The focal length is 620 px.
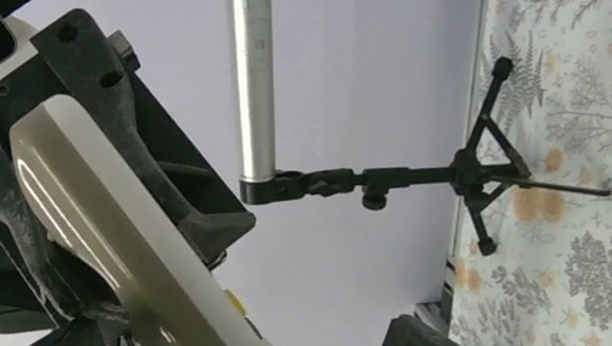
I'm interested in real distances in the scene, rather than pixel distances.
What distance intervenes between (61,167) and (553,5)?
20.57 inches

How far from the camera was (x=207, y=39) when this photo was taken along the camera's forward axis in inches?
28.23

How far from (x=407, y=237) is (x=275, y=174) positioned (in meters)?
0.362

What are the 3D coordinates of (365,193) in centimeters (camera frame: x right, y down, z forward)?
(5.1, 1.9, 55.7)

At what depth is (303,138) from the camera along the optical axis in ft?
2.536

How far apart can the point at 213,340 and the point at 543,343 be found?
0.521 metres

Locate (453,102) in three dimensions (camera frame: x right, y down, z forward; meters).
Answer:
(0.178, -0.084, 0.800)

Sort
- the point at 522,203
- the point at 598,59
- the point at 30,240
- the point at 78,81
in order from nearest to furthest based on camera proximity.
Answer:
the point at 30,240
the point at 78,81
the point at 598,59
the point at 522,203

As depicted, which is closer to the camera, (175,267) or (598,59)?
(175,267)

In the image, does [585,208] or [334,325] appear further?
[334,325]

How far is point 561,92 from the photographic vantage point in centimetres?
54.7

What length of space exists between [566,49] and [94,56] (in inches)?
17.27

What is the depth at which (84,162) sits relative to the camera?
0.400ft

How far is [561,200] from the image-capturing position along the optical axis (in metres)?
0.545

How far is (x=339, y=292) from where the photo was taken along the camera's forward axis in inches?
33.20

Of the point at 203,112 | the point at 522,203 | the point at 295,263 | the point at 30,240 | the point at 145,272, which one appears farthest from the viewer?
the point at 295,263

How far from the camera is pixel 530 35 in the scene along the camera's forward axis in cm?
59.2

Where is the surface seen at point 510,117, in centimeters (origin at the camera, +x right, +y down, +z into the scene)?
(19.4, -5.1, 62.4)

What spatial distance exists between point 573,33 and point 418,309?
1.481 feet

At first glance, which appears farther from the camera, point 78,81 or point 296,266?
point 296,266

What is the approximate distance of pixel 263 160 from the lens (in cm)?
51.5

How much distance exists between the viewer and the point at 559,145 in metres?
0.549

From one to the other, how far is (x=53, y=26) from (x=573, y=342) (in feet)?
1.573
